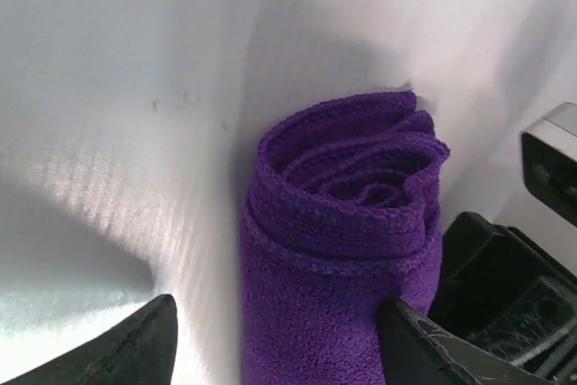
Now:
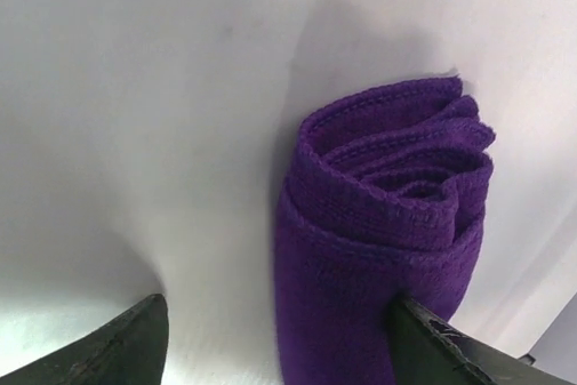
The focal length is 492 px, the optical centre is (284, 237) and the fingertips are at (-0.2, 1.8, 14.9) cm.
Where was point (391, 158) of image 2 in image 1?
[341, 166]
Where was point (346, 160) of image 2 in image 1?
[300, 173]
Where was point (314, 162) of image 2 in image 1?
[278, 185]
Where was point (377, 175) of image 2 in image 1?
[330, 183]
